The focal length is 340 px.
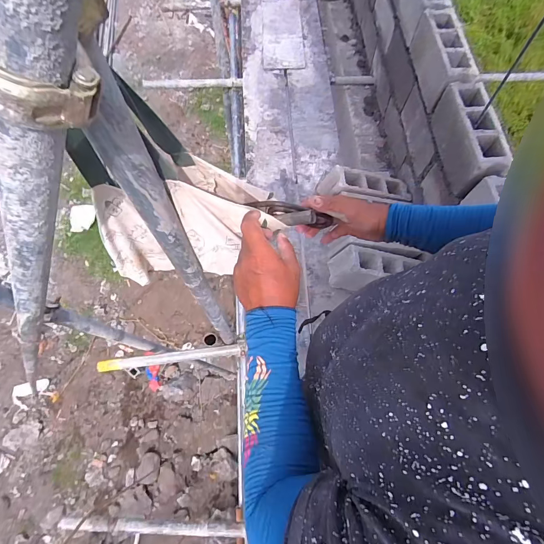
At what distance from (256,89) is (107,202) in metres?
1.83

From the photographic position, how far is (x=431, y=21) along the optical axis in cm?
148.0

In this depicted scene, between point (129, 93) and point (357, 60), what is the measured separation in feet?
7.84

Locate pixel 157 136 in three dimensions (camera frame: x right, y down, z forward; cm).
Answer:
(-14.4, -17.0, 42.1)

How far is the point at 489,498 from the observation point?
14.8 cm

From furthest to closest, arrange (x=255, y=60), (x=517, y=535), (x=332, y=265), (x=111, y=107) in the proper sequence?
(x=255, y=60)
(x=332, y=265)
(x=111, y=107)
(x=517, y=535)

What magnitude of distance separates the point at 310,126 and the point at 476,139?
3.121 feet

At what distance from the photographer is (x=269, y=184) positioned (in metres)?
1.74

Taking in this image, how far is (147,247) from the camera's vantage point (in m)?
0.62

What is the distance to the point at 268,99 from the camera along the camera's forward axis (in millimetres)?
1971

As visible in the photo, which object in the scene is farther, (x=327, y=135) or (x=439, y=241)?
(x=327, y=135)

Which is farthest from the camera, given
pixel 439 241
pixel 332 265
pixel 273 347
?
pixel 332 265

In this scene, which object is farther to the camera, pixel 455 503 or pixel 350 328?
pixel 350 328

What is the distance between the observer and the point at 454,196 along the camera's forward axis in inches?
50.90

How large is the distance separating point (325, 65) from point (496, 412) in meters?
2.43

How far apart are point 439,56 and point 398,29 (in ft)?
1.50

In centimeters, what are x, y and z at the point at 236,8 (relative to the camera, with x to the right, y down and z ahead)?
(-24.9, -183.6, 233.6)

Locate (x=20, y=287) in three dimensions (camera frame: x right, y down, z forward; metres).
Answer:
(-0.371, 0.023, 0.496)

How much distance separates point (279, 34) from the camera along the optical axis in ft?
6.95

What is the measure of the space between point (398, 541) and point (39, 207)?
1.186 feet

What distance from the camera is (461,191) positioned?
4.113 feet

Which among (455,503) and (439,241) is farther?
(439,241)

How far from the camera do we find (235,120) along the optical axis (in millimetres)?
2049
